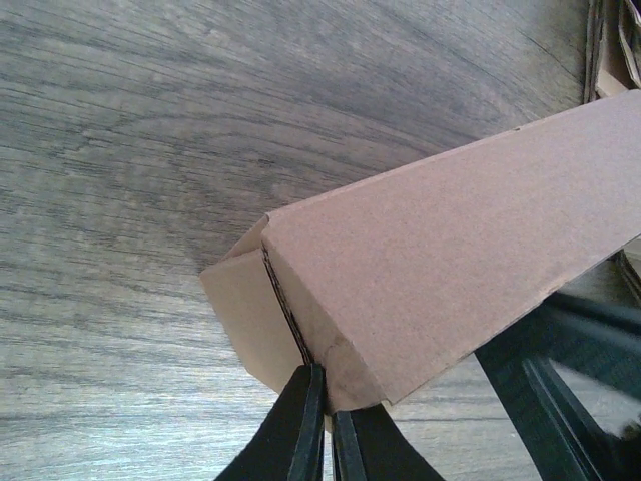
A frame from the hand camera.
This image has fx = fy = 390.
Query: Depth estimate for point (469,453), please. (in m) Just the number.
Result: 0.240
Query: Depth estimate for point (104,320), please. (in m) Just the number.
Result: 0.154
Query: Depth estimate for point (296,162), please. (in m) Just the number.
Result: 0.194
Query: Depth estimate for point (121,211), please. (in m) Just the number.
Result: 0.158
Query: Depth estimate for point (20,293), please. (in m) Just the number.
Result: 0.142
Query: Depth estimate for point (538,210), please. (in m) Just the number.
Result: 0.105
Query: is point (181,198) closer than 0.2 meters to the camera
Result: yes
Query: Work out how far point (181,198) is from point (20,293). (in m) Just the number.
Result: 0.068
